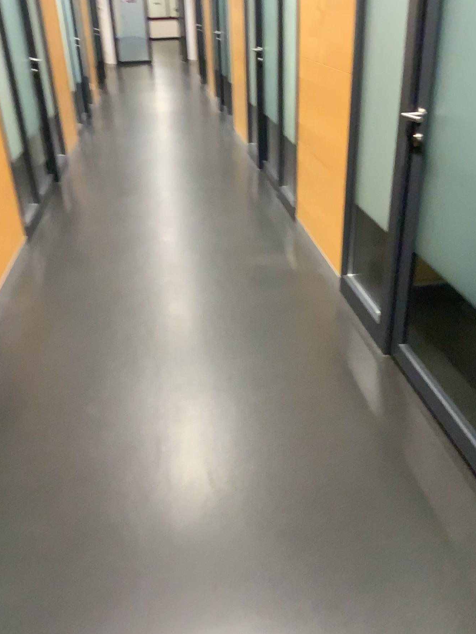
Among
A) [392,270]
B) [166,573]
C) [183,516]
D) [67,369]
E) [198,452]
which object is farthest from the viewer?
[67,369]

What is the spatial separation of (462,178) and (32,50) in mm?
4129

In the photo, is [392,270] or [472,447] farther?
[392,270]

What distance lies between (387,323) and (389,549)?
3.21 feet

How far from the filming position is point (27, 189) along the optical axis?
14.9 ft

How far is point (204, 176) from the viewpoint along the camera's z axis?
493 cm

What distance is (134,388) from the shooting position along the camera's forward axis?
2.36m

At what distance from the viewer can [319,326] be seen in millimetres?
2751

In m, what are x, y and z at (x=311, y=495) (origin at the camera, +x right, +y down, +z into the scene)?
(0.23, 0.56, 1.81)

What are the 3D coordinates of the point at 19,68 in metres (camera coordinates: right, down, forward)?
(-1.76, -1.99, 4.54)

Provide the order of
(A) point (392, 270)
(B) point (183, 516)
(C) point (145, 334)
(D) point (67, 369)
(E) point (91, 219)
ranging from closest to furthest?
(B) point (183, 516)
(A) point (392, 270)
(D) point (67, 369)
(C) point (145, 334)
(E) point (91, 219)

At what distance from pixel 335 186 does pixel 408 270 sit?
0.82 meters

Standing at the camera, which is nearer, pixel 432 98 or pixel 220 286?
pixel 432 98

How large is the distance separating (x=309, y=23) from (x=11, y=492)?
8.15ft

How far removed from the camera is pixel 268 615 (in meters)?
1.46

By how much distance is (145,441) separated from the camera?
2.06 m

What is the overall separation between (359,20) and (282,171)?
178cm

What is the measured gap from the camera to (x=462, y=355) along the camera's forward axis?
243 centimetres

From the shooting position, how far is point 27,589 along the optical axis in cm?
156

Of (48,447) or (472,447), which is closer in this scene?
(472,447)

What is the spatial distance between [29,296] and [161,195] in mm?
1777

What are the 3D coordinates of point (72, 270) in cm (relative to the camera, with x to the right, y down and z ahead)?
(-98, -28, 340)

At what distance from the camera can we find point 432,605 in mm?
1479
